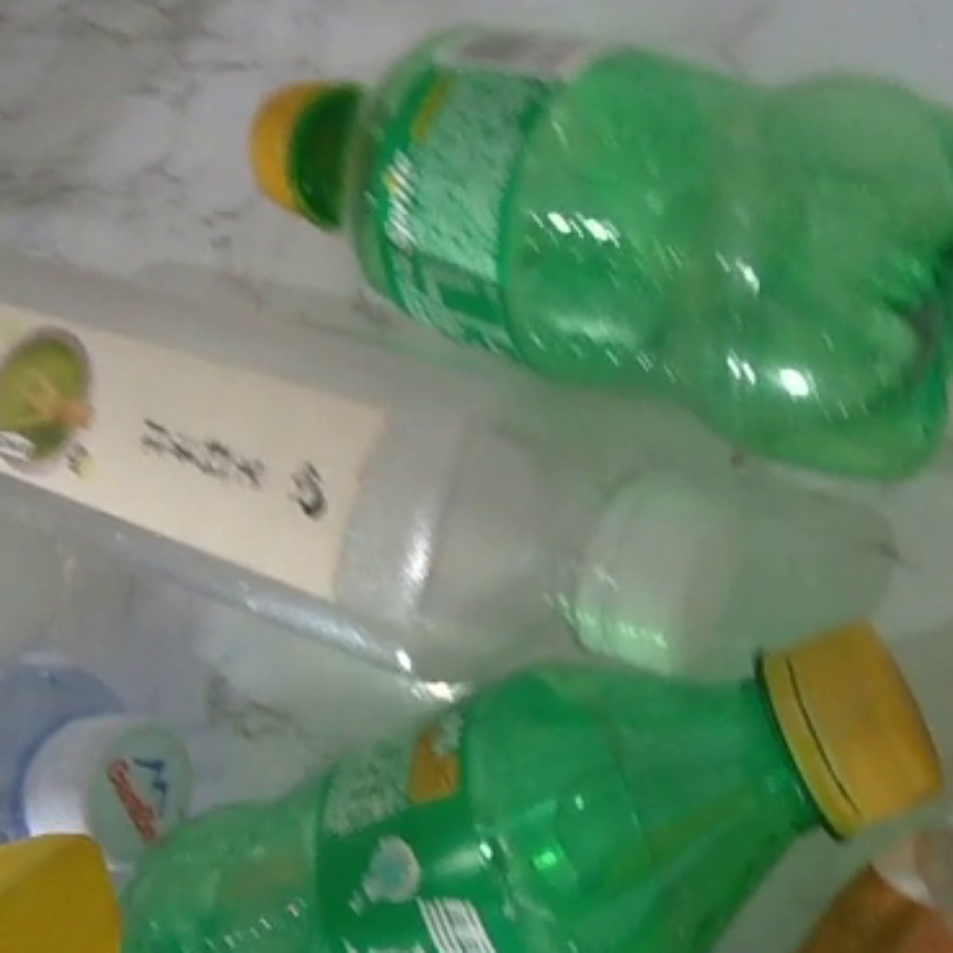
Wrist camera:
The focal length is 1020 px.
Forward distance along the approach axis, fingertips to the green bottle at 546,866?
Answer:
4.3 cm.
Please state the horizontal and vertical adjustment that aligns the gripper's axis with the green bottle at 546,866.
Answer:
0.8 cm left, 3.9 cm down.
